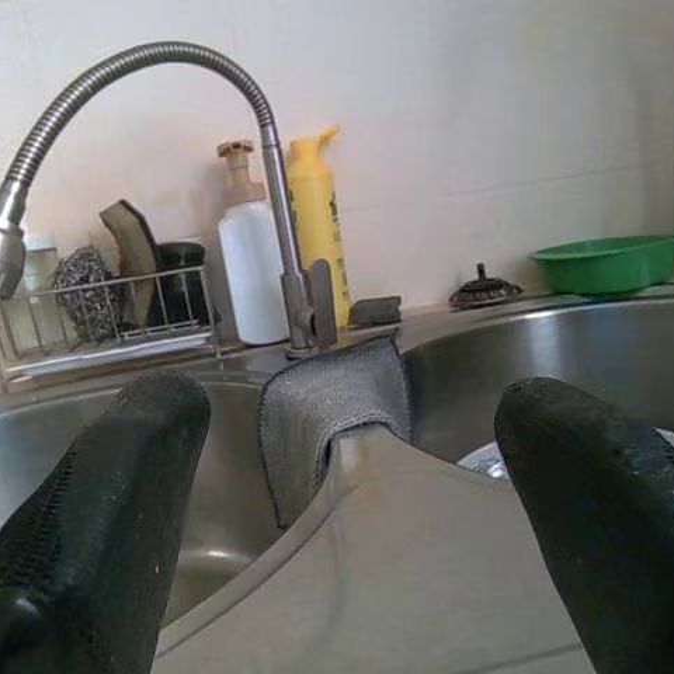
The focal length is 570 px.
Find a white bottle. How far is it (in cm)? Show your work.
Position in the image: (249, 242)
Edges: (231, 141), (267, 343)
Span in the image = √((267 - 231)² + (343 - 141)²) = 205 px
Actual span ≈ 19.5 cm
Distance = focal length · actual span / span in the image = 570 · 19.5 / 205 = 54.2 cm
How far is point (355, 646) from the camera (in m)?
0.143
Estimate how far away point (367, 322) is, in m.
0.576
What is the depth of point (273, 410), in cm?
41.9
